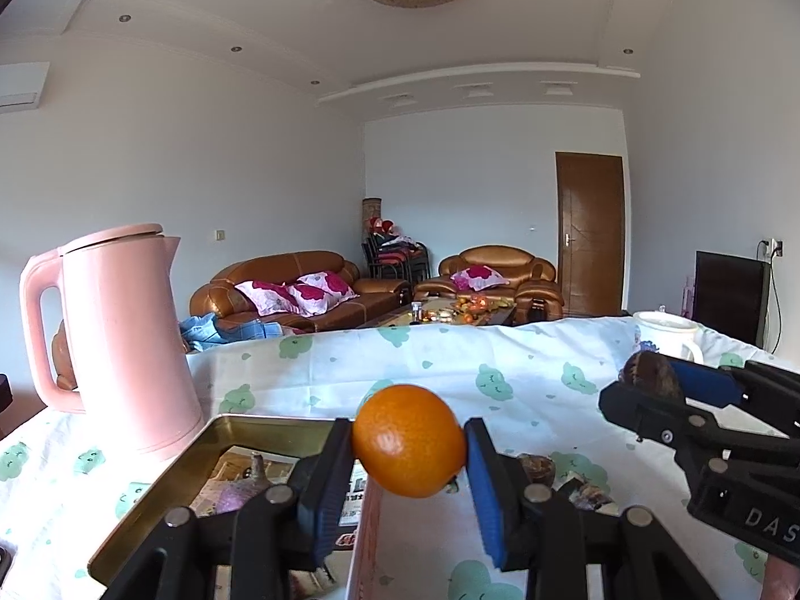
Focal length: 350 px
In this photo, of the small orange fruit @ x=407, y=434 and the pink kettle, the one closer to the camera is the small orange fruit.
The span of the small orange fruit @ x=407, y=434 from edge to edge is 37 millimetres.
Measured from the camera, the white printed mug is 343 millimetres away.
